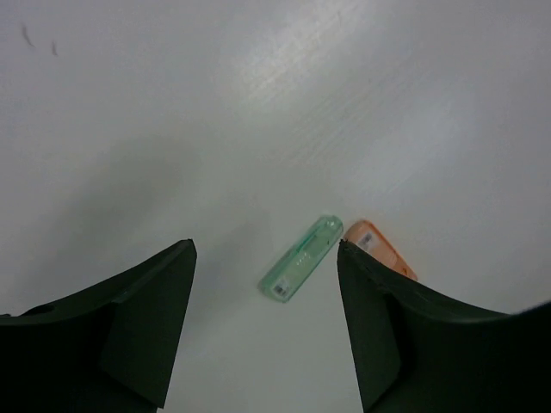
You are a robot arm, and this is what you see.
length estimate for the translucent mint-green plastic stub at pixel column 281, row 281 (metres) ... 0.09
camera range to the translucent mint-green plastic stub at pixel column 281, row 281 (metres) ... 0.28
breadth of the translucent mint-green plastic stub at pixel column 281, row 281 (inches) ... 1
